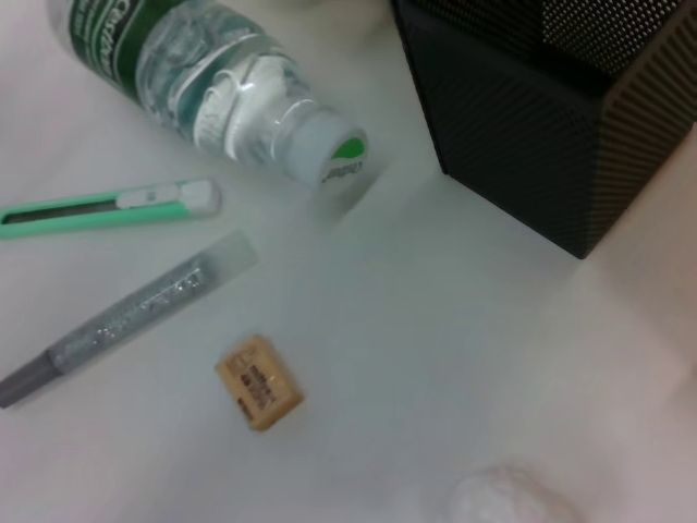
Query: How far off is the art knife at <108, 204> from whoever took this picture in m? Format: JSON
Result: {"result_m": 0.321}
Query: Tell me which of the paper ball at <502, 500> and the spot at pixel <167, 230> is more distant from the lens. Format: JSON
Result: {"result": "spot at pixel <167, 230>"}
Query: How far apart, point to point, are the art knife at <108, 204> and the paper ball at <502, 500> in m? Format: JSON
Result: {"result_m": 0.223}
Query: The spot at pixel <3, 397> and the spot at pixel <567, 347>: distance in m? Format: JSON
Result: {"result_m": 0.238}
Query: Camera distance of the spot at pixel <657, 448> in m? Format: JSON
Result: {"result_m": 0.225}
Query: depth from camera for the spot at pixel <3, 397>
In m, please. Format: JSON
Result: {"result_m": 0.291}
Query: Find the depth of the spot at pixel <564, 309>. In m, please. Format: JSON
Result: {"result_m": 0.250}
